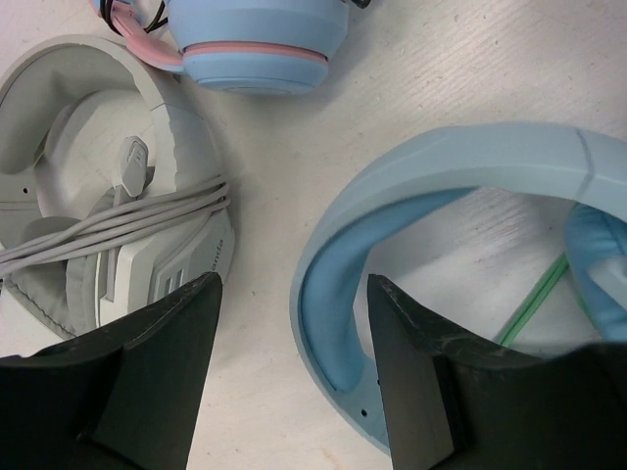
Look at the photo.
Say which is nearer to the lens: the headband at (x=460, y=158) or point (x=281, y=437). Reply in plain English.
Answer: Of the headband at (x=460, y=158) and point (x=281, y=437), the camera is closer to the headband at (x=460, y=158).
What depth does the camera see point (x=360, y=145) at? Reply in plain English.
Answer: Point (x=360, y=145) lies at roughly 0.219 metres from the camera.
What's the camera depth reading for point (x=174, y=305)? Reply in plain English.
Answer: Seen from the camera, point (x=174, y=305) lies at a depth of 0.106 metres.
